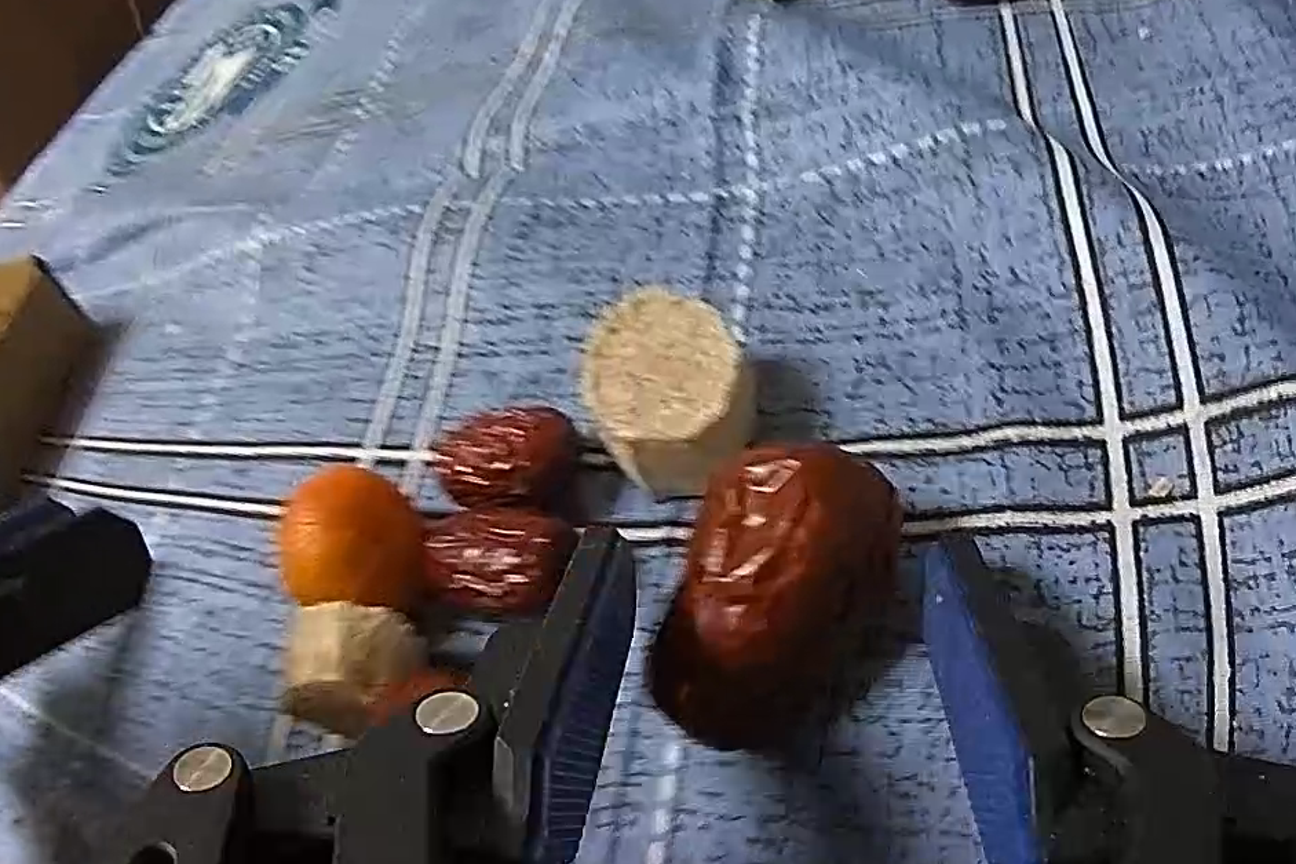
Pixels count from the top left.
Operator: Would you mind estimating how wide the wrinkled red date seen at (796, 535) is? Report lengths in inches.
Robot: 1
